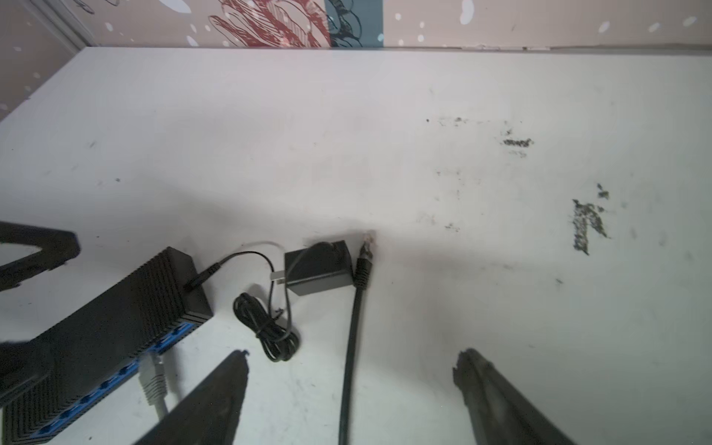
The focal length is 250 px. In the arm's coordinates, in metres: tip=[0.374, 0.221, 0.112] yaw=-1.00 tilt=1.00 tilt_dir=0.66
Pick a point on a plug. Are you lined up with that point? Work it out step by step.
Plug: at (152, 381)
Spot straight below the gripper: (370, 366)
Gap right in the picture ≈ -0.160 m
Gap up in the picture ≈ -0.008 m
Picture right, in the arm's axes = (cos(yaw), sin(yaw)) = (cos(-1.00), sin(-1.00)) = (0.540, -0.841)
Picture up, in the arm's axes = (-sin(yaw), cos(yaw)) = (0.841, 0.540)
Move = gap right * picture right + gap up * picture up = -0.160 * (0.540, -0.841) + (-0.008) * (0.841, 0.540) = (-0.093, 0.130) m
Target = tip + move = (0.374, 0.221) + (-0.093, 0.130) = (0.281, 0.351) m
Length of the move = sqrt((-0.093)^2 + 0.130^2) = 0.160 m
Lined up (within 0.02 m)? 0.160 >= 0.02, so no
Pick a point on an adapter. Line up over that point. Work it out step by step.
Adapter: at (319, 267)
Spot straight below the gripper: (370, 366)
Gap right in the picture ≈ -0.033 m
Gap up in the picture ≈ 0.059 m
Picture right, in the arm's axes = (cos(yaw), sin(yaw)) = (cos(-1.00), sin(-1.00)) = (0.540, -0.841)
Picture up, in the arm's axes = (-sin(yaw), cos(yaw)) = (0.841, 0.540)
Move = gap right * picture right + gap up * picture up = -0.033 * (0.540, -0.841) + 0.059 * (0.841, 0.540) = (0.032, 0.060) m
Target = tip + move = (0.374, 0.221) + (0.032, 0.060) = (0.406, 0.281) m
Length of the move = sqrt(0.032^2 + 0.060^2) = 0.068 m
Lined up before the move (within 0.02 m)? 0.068 >= 0.02, so no
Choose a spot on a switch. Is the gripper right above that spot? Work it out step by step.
Switch: at (115, 319)
Spot straight below the gripper: (370, 366)
Gap right in the picture ≈ -0.202 m
Gap up in the picture ≈ 0.031 m
Picture right, in the arm's axes = (cos(yaw), sin(yaw)) = (cos(-1.00), sin(-1.00)) = (0.540, -0.841)
Picture up, in the arm's axes = (-sin(yaw), cos(yaw)) = (0.841, 0.540)
Move = gap right * picture right + gap up * picture up = -0.202 * (0.540, -0.841) + 0.031 * (0.841, 0.540) = (-0.083, 0.187) m
Target = tip + move = (0.374, 0.221) + (-0.083, 0.187) = (0.291, 0.408) m
Length of the move = sqrt((-0.083)^2 + 0.187^2) = 0.205 m
Lined up (within 0.02 m)? 0.205 >= 0.02, so no
